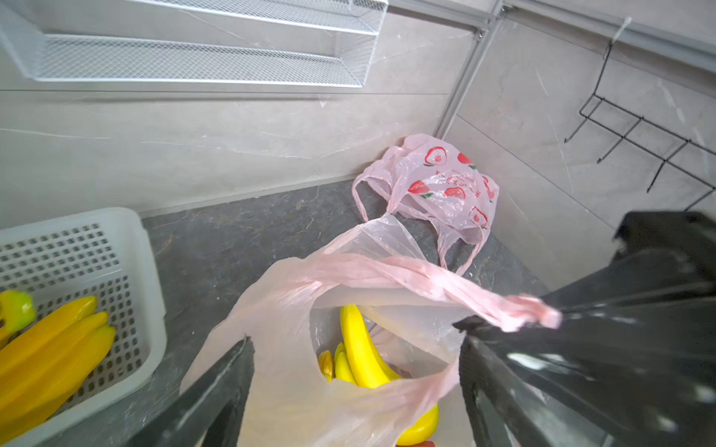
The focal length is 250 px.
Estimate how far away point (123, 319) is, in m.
0.375
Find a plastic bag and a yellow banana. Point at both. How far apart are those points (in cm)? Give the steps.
Plastic bag: at (429, 180), depth ≈ 68.7 cm
Yellow banana: at (63, 384), depth ≈ 27.9 cm
Difference in the image plane ≈ 58.6 cm
Depth difference = 68.7 - 27.9 = 40.8 cm
Straight-line distance = √(difference in the image plane² + depth difference²) = √(58.6² + 40.8²) = 71.4 cm
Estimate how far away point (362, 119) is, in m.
0.671
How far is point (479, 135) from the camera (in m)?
0.772
